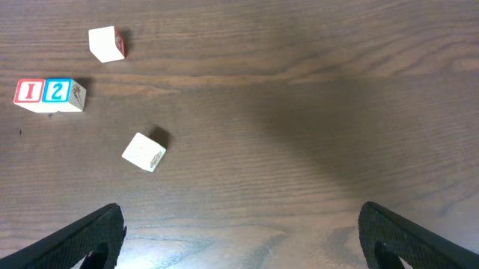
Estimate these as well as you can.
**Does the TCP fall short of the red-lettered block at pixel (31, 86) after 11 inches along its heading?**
No

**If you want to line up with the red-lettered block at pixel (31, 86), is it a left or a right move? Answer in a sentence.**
Aligning the TCP with the red-lettered block at pixel (31, 86) requires a shift to the left.

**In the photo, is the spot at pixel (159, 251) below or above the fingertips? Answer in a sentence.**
In the photo, the spot at pixel (159, 251) is below the fingertips.

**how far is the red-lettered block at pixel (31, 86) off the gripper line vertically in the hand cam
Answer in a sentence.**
To line the gripper up with the red-lettered block at pixel (31, 86) in its own frame, it must move 0.3 inches up.

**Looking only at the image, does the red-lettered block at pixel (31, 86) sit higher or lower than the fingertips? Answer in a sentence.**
The red-lettered block at pixel (31, 86) is higher in the image.

